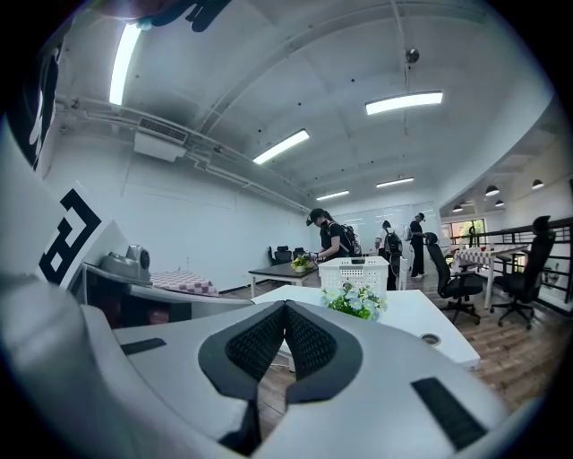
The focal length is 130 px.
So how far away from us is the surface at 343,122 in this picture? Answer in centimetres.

The surface at 343,122 sits about 243.9 centimetres away.

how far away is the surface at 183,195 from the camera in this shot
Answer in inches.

Roughly 97.1 inches.

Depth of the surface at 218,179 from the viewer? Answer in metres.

About 3.162 metres.

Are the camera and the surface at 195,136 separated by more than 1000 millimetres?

Yes

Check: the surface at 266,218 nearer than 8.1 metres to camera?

Yes

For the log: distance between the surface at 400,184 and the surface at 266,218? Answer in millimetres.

Straight line: 5346 millimetres.

